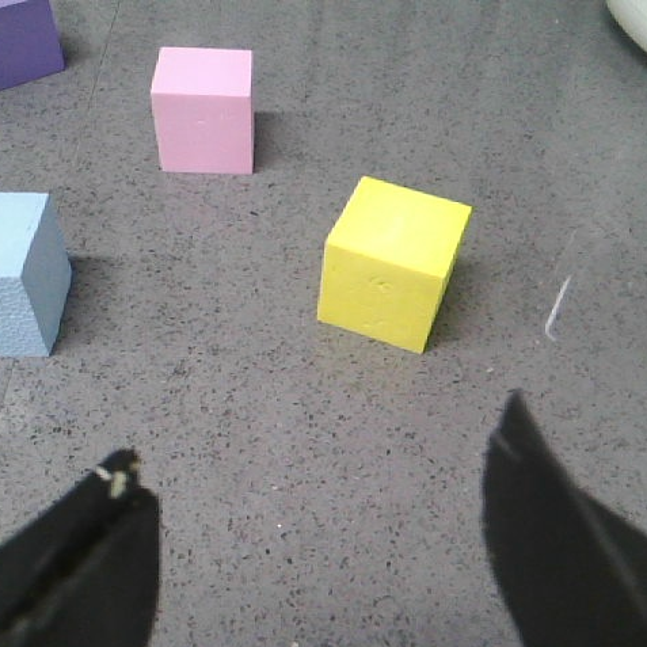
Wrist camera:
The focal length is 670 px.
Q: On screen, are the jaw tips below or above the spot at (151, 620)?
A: above
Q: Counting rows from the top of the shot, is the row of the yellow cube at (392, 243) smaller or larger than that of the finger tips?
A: smaller
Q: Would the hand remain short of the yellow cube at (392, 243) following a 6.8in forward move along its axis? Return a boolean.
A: true
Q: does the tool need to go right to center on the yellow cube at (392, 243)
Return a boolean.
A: true
